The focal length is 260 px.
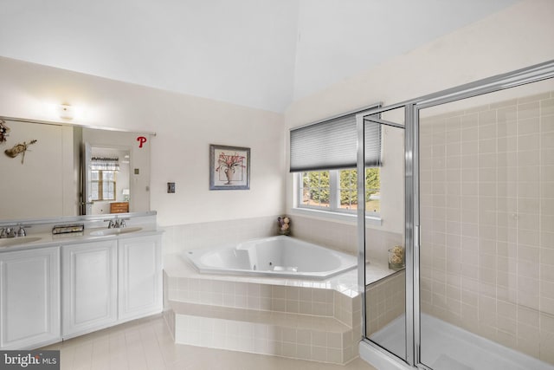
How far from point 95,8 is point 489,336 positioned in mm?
3749

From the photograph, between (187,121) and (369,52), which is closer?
(369,52)

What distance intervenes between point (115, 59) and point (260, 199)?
2.19 m

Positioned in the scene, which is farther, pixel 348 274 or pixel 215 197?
pixel 215 197

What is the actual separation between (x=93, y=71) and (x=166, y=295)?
7.17 feet

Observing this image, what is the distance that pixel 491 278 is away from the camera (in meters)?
1.77

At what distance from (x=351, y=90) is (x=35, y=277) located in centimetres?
324

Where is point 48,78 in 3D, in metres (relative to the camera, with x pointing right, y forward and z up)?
(-2.00, 2.28, 0.93)

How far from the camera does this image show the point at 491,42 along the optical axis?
1.84 metres

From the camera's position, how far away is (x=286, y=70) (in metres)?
3.21

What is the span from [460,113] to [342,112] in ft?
4.29

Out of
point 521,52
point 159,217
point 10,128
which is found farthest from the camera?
point 159,217

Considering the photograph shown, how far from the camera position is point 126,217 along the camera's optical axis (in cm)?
261

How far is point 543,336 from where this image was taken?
1541 millimetres

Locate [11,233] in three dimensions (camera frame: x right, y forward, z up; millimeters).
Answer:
(-2114, 2072, -386)

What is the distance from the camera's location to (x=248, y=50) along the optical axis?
9.22ft

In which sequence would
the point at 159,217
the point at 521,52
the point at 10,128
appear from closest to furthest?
the point at 521,52 → the point at 10,128 → the point at 159,217

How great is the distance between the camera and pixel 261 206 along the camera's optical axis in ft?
11.7

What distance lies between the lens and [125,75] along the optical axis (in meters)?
2.55

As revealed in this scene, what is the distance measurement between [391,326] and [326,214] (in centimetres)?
146

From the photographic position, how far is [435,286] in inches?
72.4

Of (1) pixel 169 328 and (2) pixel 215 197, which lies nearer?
(1) pixel 169 328

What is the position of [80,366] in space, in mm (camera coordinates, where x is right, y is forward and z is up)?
(-1338, 1774, -1240)
